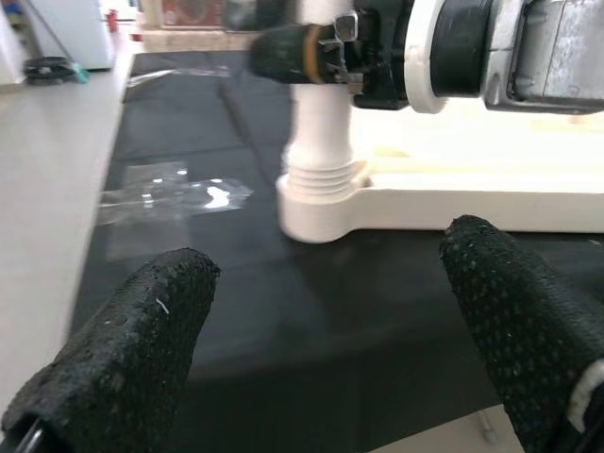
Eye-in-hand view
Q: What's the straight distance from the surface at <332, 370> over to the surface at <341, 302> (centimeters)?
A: 4 cm.
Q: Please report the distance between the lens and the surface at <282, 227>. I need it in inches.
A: 12 in.
